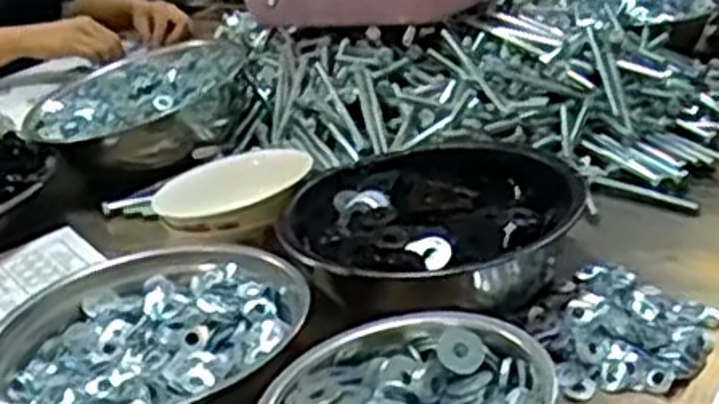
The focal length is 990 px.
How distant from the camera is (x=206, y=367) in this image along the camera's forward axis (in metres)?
0.687

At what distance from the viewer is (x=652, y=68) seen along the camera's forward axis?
1.036 meters

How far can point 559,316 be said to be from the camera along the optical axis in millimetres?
723

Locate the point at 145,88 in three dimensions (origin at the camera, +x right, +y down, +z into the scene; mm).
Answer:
(-244, -129, 1163)

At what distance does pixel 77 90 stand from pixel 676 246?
2.412 ft

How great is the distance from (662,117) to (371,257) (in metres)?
0.443

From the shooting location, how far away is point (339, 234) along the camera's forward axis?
0.779 m

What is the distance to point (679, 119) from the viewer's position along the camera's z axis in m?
1.033

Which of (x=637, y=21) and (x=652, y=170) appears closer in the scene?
(x=652, y=170)

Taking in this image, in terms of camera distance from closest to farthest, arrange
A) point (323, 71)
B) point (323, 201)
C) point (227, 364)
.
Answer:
1. point (227, 364)
2. point (323, 201)
3. point (323, 71)

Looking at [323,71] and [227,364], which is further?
[323,71]

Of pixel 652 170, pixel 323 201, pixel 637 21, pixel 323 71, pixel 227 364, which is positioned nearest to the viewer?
pixel 227 364

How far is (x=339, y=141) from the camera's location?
3.471 ft

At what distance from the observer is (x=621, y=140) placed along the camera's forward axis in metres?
0.991

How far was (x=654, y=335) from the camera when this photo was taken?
69.3cm

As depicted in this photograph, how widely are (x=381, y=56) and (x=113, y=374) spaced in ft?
1.662

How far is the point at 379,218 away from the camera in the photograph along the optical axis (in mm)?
783

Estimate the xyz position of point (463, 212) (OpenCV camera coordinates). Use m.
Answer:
(0.082, 0.008, 0.775)

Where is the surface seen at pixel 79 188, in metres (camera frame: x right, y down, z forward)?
(-0.301, -0.014, 1.100)

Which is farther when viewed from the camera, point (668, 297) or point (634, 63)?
point (634, 63)

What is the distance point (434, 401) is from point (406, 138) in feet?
1.494

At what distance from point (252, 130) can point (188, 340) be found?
0.460m

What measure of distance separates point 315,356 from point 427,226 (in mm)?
172
